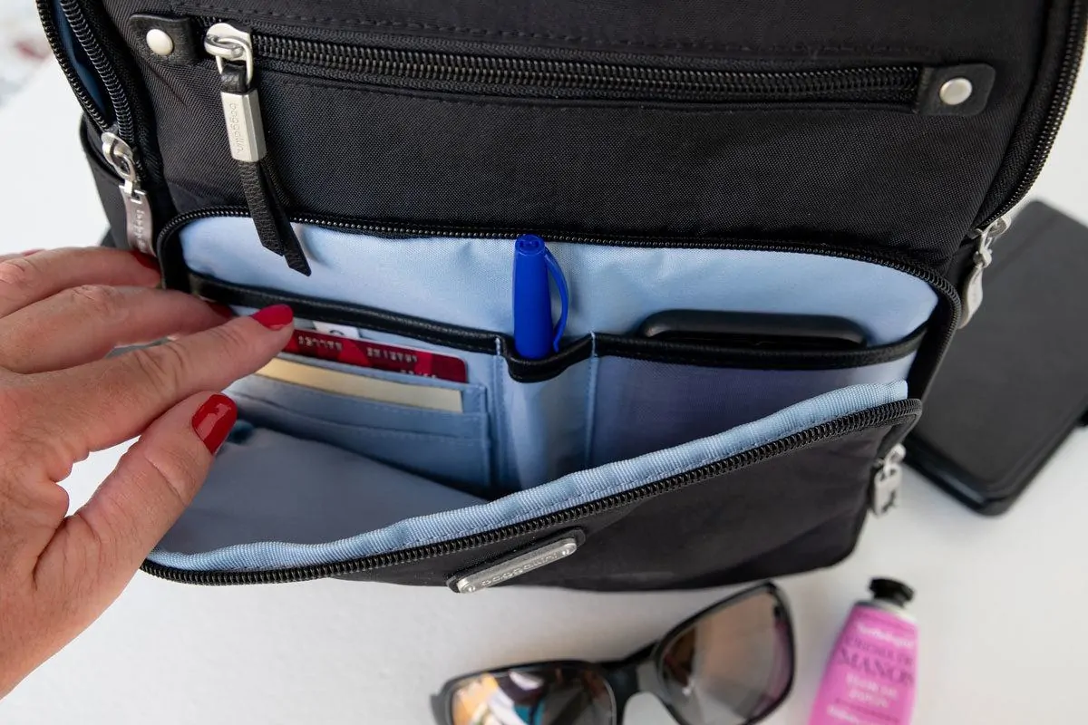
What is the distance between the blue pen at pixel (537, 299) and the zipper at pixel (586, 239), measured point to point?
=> About 2.5 cm apart.
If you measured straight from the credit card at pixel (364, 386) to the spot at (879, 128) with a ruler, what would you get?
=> Around 20.3 cm, point to point.
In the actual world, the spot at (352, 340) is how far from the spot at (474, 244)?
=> Around 7.2 cm, point to point.
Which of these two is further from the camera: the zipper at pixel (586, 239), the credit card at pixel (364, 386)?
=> The credit card is the farther one.
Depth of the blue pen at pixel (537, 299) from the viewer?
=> Depth: 40.5 cm.
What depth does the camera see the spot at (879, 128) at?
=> Maybe 37.4 cm.
